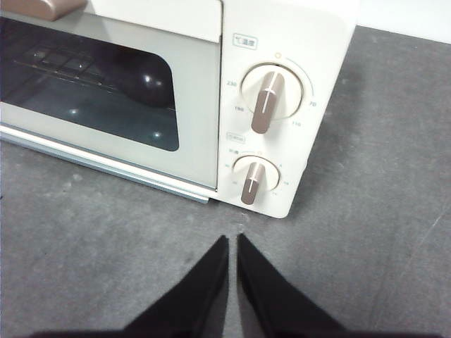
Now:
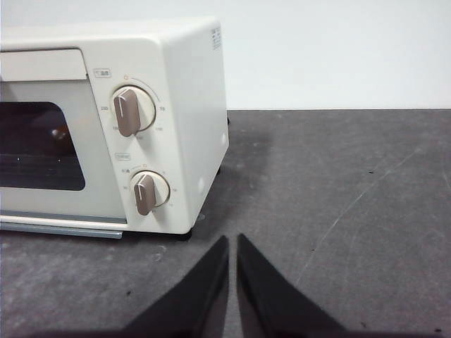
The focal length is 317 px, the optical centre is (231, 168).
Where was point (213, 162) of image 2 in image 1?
hidden
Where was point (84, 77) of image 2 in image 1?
[216, 39]
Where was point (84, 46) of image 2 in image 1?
[229, 1]
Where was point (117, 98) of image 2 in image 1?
[265, 92]
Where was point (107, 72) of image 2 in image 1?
[252, 43]
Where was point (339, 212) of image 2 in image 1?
[441, 208]
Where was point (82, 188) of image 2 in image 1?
[175, 150]
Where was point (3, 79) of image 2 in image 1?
[96, 12]
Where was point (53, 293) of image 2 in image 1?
[138, 253]
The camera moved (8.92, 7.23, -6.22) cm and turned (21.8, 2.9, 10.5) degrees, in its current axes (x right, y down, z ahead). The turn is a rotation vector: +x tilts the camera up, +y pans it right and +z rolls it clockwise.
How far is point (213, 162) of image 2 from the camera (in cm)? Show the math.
In image 1: hidden, so can't triangulate
Estimated depth ≈ 37.3 cm
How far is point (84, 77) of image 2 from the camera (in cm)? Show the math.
In image 1: (216, 39)
Lens distortion: small
Without the rotation = (216, 39) rotated by (-21.8, -2.9, -10.5) degrees = (190, 171)
Disparity in x = 190 − 84 = 106 px
Pixels from centre = 190 − 231 = -41 px
Depth = (focal length × move right − pixels from centre × move ahead) / disparity = (317 × 8.92 − (-41) × (-6.22)) / 106 = (2827.64 − 255.02) / 106 = 2572.62 / 106 = 24.3 cm
